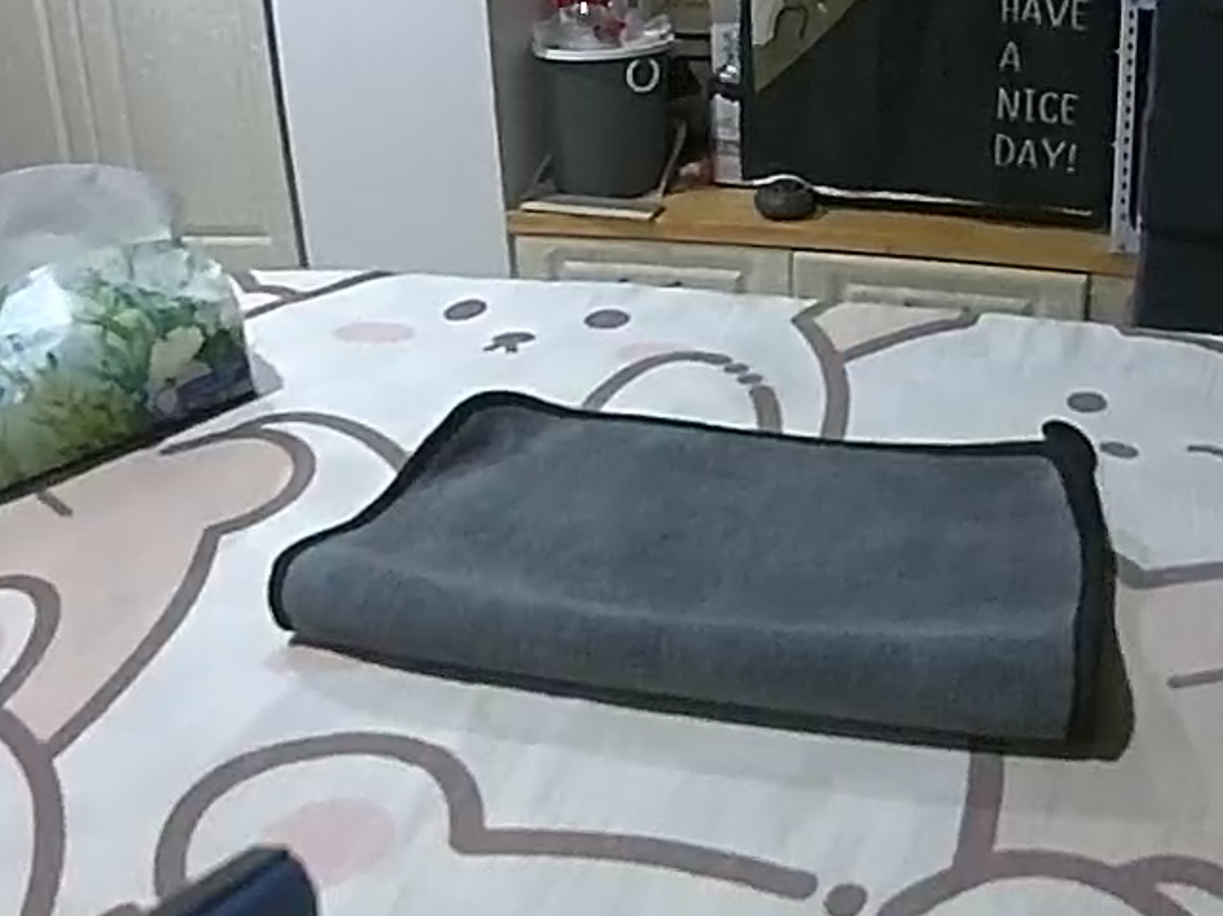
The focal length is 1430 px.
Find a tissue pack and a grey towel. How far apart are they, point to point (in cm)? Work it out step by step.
Tissue pack: pixel (73, 336), depth ≈ 61.2 cm
Grey towel: pixel (585, 550), depth ≈ 54.3 cm
Difference across the image ≈ 27.9 cm
Depth difference = 61.2 − 54.3 = 6.9 cm
Straight-line distance = √(difference across the image² + depth difference²) = √(27.9² + 6.9²) = 28.7 cm
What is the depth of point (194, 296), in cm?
65.7
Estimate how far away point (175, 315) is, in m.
0.65
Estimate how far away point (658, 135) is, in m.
2.38
